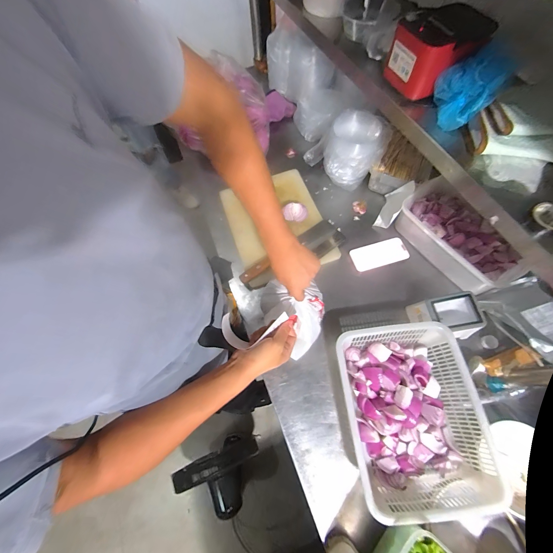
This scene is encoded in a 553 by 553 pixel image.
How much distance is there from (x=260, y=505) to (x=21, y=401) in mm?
1244

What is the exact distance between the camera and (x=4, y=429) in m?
0.196

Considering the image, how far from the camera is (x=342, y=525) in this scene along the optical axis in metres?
0.518

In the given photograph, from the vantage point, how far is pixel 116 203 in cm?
22.6

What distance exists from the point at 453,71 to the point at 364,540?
0.894m

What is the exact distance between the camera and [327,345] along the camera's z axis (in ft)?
2.198

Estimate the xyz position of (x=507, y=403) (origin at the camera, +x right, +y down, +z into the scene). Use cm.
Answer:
(49.8, 27.3, 57.0)

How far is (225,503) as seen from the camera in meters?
0.956

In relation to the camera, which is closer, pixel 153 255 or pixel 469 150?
pixel 153 255

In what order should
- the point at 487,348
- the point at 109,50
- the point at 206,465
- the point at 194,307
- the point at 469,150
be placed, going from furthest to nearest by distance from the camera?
the point at 206,465, the point at 487,348, the point at 469,150, the point at 194,307, the point at 109,50

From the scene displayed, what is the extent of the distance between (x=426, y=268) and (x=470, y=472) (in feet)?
1.513

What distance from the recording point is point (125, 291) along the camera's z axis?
0.243 m

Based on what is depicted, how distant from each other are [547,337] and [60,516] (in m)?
1.884

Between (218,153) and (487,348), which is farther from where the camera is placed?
(487,348)

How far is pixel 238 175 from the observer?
39.5cm

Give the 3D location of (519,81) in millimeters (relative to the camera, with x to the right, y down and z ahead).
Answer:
(474, -381, 517)

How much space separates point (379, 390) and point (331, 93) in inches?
37.78

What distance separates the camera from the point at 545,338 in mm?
565

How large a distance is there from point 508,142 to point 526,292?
404 mm

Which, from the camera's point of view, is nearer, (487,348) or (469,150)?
(469,150)

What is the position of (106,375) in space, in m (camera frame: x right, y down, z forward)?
(-0.162, 0.095, 0.253)

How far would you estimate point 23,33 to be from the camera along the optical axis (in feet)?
0.558

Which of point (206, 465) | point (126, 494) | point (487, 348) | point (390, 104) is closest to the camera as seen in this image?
point (390, 104)
